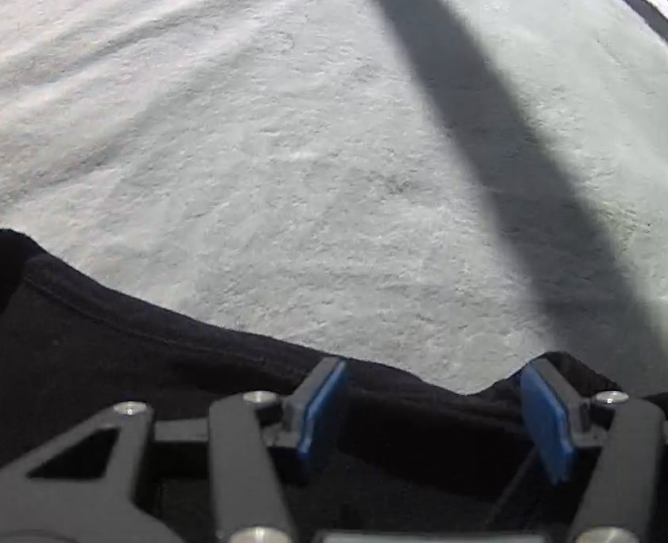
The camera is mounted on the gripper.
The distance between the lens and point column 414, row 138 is 300 mm.
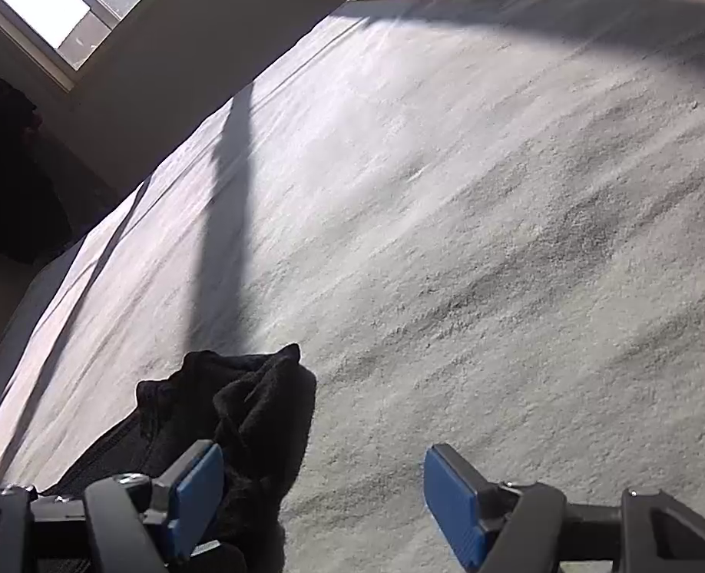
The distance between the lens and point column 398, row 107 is 401 mm.
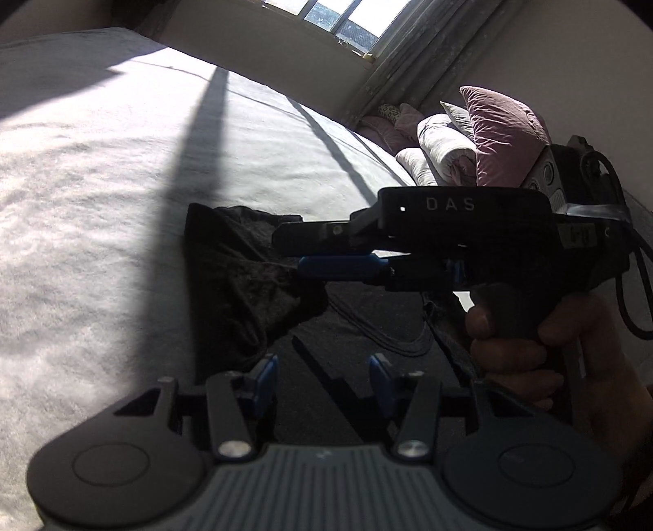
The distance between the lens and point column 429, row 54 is 1699 mm.
